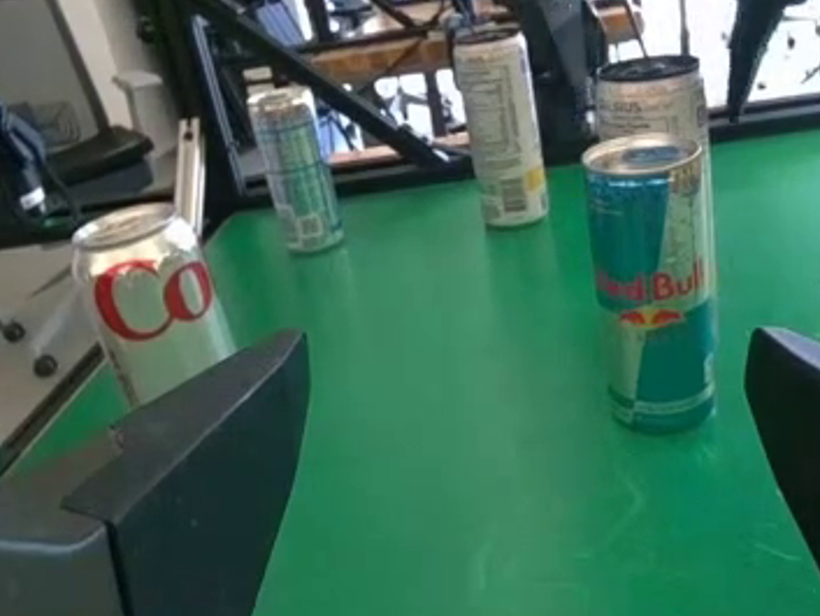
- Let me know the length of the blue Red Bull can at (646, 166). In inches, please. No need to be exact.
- 6 in
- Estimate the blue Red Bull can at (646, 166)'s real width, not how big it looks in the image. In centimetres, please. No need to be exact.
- 5 cm
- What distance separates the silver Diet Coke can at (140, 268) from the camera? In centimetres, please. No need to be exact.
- 38 cm
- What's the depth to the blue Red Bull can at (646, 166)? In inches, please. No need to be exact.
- 13 in
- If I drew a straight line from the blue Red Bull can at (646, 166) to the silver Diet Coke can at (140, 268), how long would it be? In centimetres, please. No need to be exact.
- 25 cm
